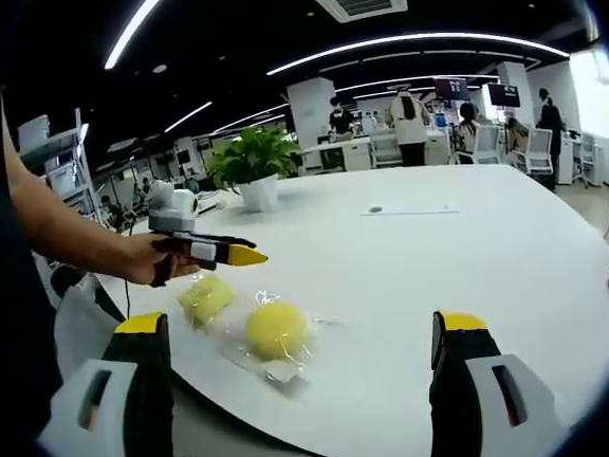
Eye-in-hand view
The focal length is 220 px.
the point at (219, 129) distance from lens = 5.2 m
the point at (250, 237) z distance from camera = 0.7 m
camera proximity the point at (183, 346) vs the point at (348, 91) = the point at (183, 346)
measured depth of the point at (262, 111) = 5.1 m
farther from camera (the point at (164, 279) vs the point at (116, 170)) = the point at (116, 170)
